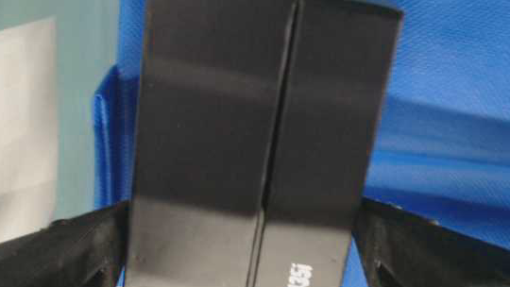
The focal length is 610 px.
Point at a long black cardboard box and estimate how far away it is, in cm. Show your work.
Pixel: (246, 191)
Endpoints: (134, 173), (361, 192)
Size in the image = √((361 − 134)² + (192 − 173)²) = 228 px
Real size ≈ 5.0 cm
Depth = focal length × real size / size in the image = 610 × 5.0 / 228 = 13.4 cm
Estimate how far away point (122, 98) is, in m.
0.202
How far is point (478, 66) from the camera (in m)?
0.194
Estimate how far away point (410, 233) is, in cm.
11.6
